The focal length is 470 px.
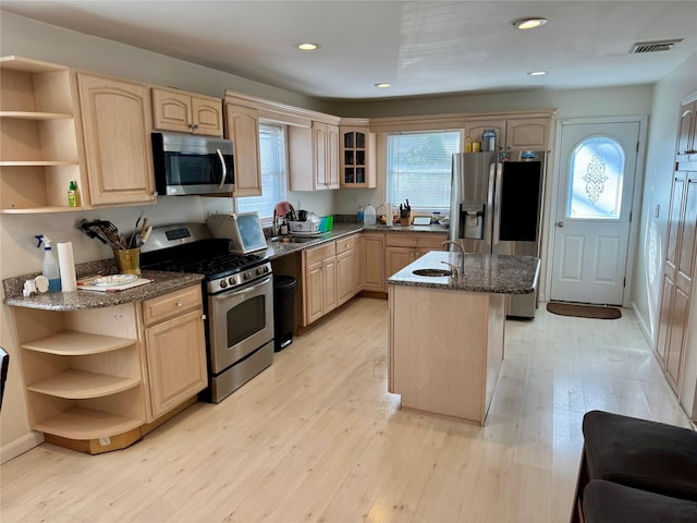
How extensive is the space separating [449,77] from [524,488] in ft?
11.2

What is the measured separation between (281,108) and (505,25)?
2.14m

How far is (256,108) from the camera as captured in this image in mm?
3893

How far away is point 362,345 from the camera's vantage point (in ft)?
13.8

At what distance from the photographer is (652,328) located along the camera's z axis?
4.14 m

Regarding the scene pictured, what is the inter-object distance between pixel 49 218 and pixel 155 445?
1.43 metres

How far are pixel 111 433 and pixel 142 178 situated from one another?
4.92ft

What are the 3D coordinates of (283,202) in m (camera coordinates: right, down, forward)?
(-0.68, -0.62, 4.90)

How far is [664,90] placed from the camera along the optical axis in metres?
4.29

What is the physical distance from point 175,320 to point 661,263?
12.6ft

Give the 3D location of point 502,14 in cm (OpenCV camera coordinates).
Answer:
(84, -135, 254)

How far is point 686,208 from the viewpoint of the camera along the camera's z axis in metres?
3.23

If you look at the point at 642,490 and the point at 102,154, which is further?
the point at 102,154

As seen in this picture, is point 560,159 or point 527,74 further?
point 560,159

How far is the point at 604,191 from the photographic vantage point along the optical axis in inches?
203

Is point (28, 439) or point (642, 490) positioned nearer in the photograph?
point (642, 490)

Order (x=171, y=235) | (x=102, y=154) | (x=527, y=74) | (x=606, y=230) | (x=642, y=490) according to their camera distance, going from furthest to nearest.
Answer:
1. (x=606, y=230)
2. (x=527, y=74)
3. (x=171, y=235)
4. (x=102, y=154)
5. (x=642, y=490)

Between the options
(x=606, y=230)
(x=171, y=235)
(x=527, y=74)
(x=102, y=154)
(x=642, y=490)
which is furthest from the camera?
(x=606, y=230)

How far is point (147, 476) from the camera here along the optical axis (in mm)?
2395

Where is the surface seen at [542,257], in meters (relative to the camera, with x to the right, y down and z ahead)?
(2.22, -0.04, 5.34)

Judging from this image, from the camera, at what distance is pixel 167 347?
2.73 meters

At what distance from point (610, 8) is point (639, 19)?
340 millimetres

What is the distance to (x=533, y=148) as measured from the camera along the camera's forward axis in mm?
4891
